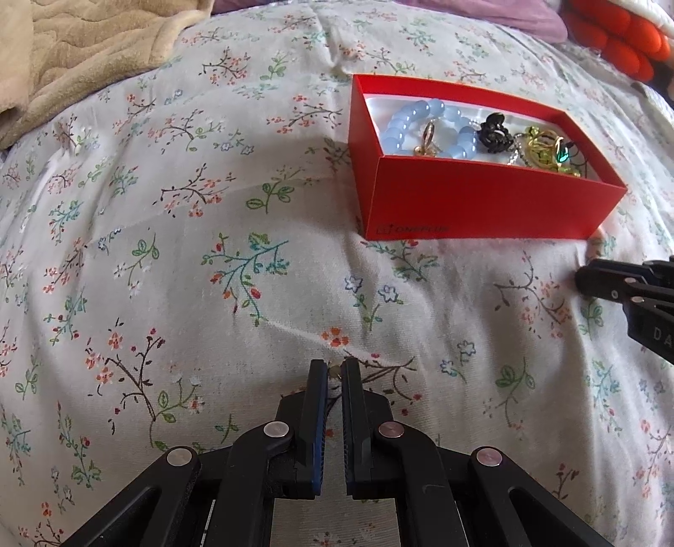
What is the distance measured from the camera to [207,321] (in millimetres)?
142

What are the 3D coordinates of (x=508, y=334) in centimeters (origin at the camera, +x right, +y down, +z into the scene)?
(9.1, 2.7, 14.3)

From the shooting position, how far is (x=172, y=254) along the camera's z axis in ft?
0.529

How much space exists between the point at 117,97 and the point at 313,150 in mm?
292

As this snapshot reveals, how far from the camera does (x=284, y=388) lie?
128mm

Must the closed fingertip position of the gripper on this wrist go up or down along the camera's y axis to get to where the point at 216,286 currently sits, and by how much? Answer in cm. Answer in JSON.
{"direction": "up", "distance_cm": 3.3}

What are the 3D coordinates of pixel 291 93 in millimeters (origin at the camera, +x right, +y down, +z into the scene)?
(-41, -173, 241)

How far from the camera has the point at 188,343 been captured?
13.6cm

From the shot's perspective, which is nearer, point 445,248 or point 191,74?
point 445,248

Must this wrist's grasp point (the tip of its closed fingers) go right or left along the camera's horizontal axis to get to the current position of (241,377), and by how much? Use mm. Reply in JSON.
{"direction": "left", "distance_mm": 42}

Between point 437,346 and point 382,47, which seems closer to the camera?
point 437,346

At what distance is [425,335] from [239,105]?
24.2 cm

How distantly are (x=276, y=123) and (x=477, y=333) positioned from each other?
0.208m

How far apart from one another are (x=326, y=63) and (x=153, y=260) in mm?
262

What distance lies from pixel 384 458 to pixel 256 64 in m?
0.358

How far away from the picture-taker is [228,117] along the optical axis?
0.735 ft

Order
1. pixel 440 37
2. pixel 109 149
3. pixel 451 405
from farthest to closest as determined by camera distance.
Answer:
pixel 440 37 → pixel 109 149 → pixel 451 405

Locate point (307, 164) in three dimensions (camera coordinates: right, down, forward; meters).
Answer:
(-0.020, -0.079, 0.195)

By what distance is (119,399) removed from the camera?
0.119m

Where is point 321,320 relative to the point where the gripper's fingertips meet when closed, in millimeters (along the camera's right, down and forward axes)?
(-7, -17, 13)

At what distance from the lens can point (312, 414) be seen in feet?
0.274

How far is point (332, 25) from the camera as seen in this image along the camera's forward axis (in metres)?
0.279

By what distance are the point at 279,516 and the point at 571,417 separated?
0.152 metres

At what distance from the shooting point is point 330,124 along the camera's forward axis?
0.722ft

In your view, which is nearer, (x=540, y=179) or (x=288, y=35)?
(x=540, y=179)

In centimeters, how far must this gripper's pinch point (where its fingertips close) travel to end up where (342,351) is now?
0.8

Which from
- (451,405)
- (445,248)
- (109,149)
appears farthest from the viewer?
(109,149)
